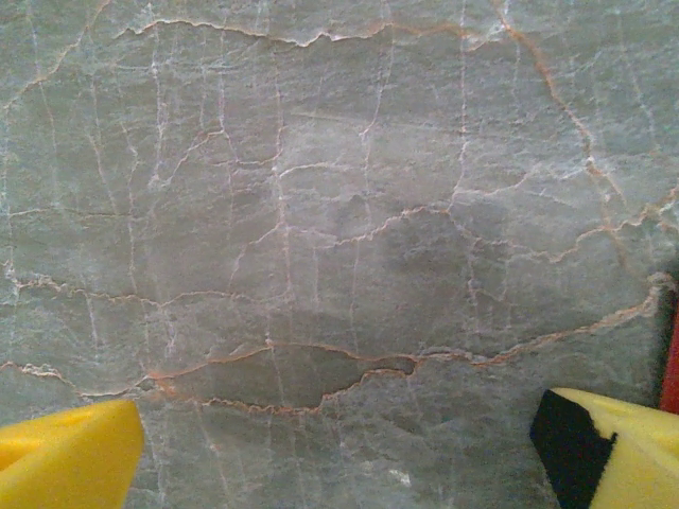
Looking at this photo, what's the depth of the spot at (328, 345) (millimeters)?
about 104 millimeters

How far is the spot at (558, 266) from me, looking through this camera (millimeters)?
about 92 millimeters

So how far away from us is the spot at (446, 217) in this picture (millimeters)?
about 97 millimeters

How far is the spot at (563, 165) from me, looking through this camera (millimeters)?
about 91 millimeters

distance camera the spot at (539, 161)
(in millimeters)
about 92 millimeters

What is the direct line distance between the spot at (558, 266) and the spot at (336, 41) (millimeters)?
about 75 millimeters

